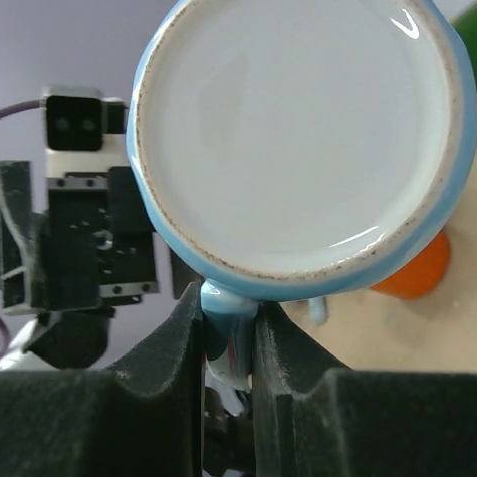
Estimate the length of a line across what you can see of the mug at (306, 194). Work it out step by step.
Physical size: about 7.0 cm
Endpoints: (142, 194), (459, 194)
Apparent size = 459 - 142 = 317 px
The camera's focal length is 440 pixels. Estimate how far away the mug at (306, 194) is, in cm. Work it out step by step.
Depth = focal length * physical size / apparent size = 440 * 7.0 / 317 = 9.7 cm
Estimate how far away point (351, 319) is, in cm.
51.4
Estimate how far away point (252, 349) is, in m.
0.112
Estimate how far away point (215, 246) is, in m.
0.097
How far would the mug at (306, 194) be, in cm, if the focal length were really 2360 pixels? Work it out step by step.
Depth = focal length * physical size / apparent size = 2360 * 7.0 / 317 = 52.1 cm
